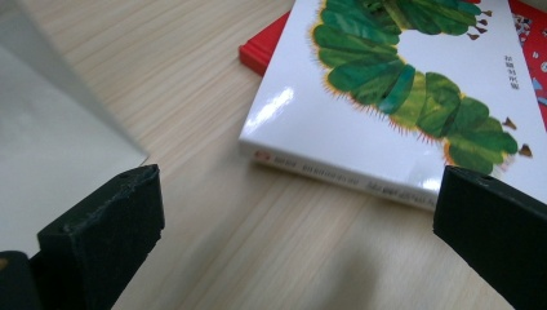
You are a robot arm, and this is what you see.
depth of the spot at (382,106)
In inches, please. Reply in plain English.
The estimated depth of the spot at (382,106) from the camera is 4.9 inches.
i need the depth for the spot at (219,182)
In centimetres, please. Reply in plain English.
The z-distance from the camera to the spot at (219,182) is 12.9 centimetres.
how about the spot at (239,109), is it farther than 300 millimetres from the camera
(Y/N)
N
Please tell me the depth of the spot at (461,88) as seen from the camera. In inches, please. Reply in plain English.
In this image, the depth of the spot at (461,88) is roughly 5.2 inches.
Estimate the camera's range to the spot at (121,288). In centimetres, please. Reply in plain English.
The z-distance from the camera to the spot at (121,288) is 6.4 centimetres.
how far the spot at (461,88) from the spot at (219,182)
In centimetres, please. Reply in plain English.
The distance of the spot at (461,88) from the spot at (219,182) is about 12.3 centimetres.
